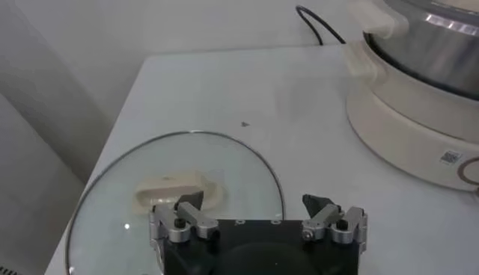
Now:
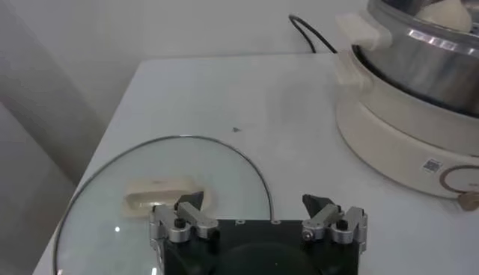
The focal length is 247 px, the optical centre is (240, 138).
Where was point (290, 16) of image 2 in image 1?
[297, 7]
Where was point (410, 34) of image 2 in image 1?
[428, 20]
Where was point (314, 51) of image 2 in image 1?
[321, 44]
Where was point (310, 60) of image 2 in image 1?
[318, 52]
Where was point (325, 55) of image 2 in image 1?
[333, 47]
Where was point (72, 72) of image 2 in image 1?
[78, 70]
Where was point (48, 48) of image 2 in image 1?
[53, 46]
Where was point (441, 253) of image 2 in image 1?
[461, 248]
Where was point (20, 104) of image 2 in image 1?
[28, 103]
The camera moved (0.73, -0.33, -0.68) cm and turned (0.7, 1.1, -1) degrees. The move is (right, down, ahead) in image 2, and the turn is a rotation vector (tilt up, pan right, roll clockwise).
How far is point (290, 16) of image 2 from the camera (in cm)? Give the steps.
In image 1: (297, 7)
Lens distortion: small
With the camera's turn undone = (297, 7) rotated by (-0.7, -1.1, 1) degrees = (294, 12)
Shift in x = 294 - 290 = 4 px, too small to triangulate
Estimated depth ~ 54.8 cm
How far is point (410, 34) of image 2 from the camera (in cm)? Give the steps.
In image 1: (428, 20)
Lens distortion: small
With the camera's turn undone = (428, 20) rotated by (-0.7, -1.1, 1) degrees = (422, 29)
Shift in x = 422 - 410 = 12 px
Pixels from centre = 422 - 240 = 182 px
Depth = (focal length * move right - pixels from centre * move ahead) / shift = (247 * 0.73 - 182 * (-0.68)) / 12 = (180.31 - (-123.76)) / 12 = 304.07 / 12 = 25.3 cm
